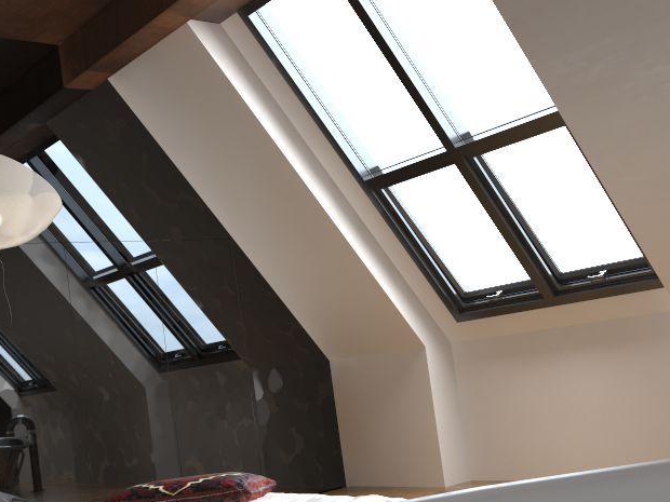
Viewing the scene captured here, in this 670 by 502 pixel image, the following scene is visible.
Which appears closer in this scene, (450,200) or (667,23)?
(667,23)

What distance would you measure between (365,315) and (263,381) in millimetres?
950

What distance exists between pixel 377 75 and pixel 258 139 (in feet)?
3.24

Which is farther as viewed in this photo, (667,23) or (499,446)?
(499,446)

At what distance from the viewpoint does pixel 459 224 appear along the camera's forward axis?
6.21 metres

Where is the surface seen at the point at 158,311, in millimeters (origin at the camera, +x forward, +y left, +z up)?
(6717, 1239, -426)

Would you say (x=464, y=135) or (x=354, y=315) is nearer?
(x=464, y=135)

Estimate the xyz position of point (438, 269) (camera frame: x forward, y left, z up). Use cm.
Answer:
(653, -70, -13)

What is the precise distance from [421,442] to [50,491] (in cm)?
257

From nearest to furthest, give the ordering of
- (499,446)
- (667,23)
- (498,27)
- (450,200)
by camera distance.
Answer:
(667,23), (498,27), (450,200), (499,446)

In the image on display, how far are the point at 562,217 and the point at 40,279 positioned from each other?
10.9 feet

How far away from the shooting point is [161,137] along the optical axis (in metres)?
6.90

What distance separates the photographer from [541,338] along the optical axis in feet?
20.7

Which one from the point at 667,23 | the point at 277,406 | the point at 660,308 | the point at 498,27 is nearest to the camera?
the point at 667,23

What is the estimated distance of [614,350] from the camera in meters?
5.88

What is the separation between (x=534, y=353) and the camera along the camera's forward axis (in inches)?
250

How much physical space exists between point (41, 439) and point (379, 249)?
2562mm

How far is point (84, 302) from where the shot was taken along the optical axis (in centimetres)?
638

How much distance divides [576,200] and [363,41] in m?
1.54

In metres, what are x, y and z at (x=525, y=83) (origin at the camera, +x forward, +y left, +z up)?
(5.22, -1.03, 0.90)

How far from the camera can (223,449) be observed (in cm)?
683

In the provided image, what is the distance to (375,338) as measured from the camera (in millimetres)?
7042

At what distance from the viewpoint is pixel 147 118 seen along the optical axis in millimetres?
6846
